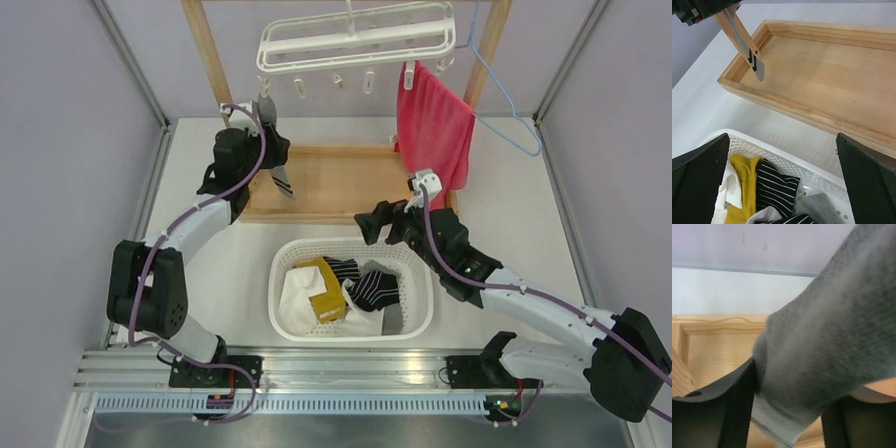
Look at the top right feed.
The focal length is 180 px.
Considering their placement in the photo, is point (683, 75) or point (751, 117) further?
point (683, 75)

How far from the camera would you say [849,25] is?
40.1 cm

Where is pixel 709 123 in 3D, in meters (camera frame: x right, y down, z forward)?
(-0.198, 0.031, 0.485)

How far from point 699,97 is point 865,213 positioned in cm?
55.6

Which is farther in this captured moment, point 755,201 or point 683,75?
point 683,75

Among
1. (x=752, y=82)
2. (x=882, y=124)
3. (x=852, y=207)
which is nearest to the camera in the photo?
(x=852, y=207)

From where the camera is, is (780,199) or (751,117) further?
(751,117)

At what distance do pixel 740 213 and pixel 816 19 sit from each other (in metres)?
0.528

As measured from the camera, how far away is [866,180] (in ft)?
0.311

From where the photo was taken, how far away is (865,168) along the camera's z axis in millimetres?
97

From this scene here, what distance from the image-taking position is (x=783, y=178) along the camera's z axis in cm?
31.9

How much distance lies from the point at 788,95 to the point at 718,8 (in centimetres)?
22.4

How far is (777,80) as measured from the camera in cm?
46.2

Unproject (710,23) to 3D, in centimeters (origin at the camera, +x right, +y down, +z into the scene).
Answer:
(-30.2, -36.3, 74.0)

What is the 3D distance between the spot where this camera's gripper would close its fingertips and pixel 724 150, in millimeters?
46

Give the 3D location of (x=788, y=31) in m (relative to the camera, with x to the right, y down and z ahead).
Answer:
(0.014, -0.223, 0.503)

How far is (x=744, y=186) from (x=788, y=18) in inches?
20.22

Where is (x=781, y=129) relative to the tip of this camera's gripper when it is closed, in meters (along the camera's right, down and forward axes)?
(-0.003, 0.017, 0.248)

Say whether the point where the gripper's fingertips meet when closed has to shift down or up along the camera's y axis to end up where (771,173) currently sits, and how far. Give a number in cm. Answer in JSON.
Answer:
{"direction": "down", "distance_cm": 8.8}

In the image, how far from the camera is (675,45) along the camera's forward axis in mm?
663

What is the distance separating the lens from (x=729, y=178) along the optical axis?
309 mm

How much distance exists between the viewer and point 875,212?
0.087m

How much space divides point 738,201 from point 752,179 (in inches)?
1.82

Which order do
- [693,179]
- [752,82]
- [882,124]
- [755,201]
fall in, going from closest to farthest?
[693,179]
[755,201]
[882,124]
[752,82]

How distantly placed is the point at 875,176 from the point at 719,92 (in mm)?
509

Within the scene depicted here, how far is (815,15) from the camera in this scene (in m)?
0.545

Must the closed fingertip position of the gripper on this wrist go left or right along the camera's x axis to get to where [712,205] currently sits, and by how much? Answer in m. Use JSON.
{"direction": "left", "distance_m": 0.044}
